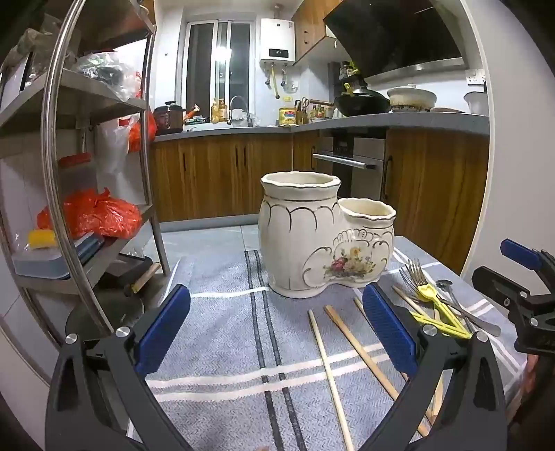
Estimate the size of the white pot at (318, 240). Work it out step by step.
Real size ≈ 13.5 cm
Edges: (323, 290), (329, 175)
Apparent size = √((329 − 323)² + (290 − 175)²) = 115 px
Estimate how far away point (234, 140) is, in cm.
147.2
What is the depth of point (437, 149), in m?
0.409
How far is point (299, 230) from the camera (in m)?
0.199
